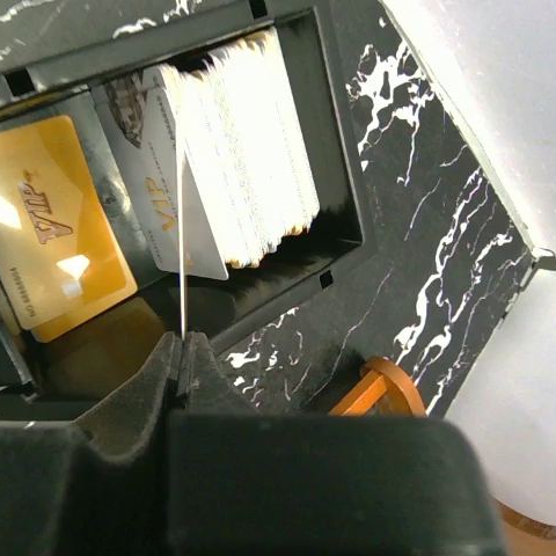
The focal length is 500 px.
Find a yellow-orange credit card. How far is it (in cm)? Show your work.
Pixel: (22, 180)
Opposite edges: (3, 131), (79, 324)
Apparent span = sqrt((79 - 3)**2 + (324 - 131)**2) = 207 px
Physical span ~ 9.2 cm
Depth = focal length * physical span / apparent span = 500 * 9.2 / 207 = 22.2 cm
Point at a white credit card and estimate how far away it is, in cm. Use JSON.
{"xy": [131, 101], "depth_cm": 20.8}
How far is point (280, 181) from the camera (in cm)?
22.6
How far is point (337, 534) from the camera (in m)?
0.029
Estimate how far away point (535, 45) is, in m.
0.300
